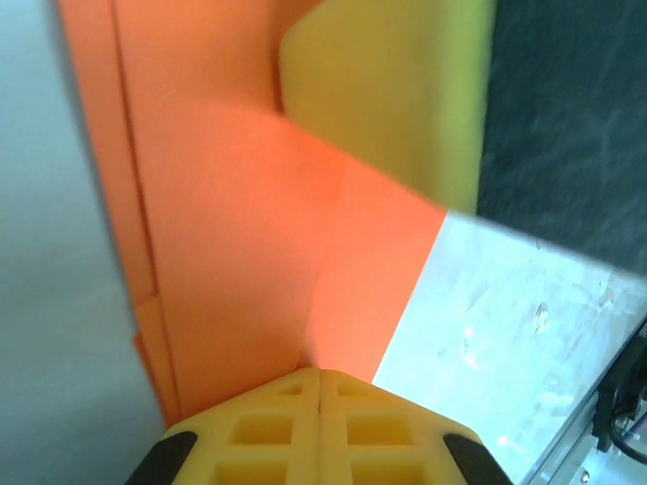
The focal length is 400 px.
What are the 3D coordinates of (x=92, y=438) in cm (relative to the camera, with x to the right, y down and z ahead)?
(-3.7, 3.2, 6.5)

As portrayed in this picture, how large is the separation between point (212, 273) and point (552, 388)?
0.722 ft

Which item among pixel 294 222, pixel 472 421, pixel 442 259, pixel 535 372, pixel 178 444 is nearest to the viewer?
pixel 178 444

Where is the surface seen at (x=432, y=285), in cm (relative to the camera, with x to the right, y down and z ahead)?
(3.4, 1.2, 11.9)

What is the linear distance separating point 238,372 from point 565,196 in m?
0.065

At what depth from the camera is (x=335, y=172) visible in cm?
8.5

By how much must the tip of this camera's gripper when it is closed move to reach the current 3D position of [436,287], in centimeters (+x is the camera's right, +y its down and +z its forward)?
(3.5, -2.2, 2.7)

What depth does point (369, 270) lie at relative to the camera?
9.9cm

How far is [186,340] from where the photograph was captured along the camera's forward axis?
7.2cm

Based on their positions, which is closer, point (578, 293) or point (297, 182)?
point (297, 182)

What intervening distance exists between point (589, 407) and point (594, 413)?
24 millimetres

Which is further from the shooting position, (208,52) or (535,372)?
(535,372)

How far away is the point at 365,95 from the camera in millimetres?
52

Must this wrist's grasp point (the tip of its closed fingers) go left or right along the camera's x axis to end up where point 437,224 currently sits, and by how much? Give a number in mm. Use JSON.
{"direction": "right", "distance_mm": 33}

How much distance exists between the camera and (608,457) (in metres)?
0.341

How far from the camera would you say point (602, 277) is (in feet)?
0.756

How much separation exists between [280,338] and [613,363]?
329 mm

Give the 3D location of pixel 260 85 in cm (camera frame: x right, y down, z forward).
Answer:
(-1.0, -2.8, 6.9)

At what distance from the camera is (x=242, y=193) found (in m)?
0.072

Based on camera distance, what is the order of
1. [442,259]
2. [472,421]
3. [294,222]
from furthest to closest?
1. [472,421]
2. [442,259]
3. [294,222]

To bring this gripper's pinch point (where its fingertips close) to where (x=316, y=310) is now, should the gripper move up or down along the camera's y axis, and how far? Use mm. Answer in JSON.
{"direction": "up", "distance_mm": 20}

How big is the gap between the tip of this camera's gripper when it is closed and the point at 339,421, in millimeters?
27

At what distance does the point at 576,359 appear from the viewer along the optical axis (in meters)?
0.236

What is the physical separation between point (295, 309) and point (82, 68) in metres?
0.057

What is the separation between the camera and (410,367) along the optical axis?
0.121 metres

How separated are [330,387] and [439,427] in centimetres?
2.4

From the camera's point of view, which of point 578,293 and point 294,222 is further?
point 578,293
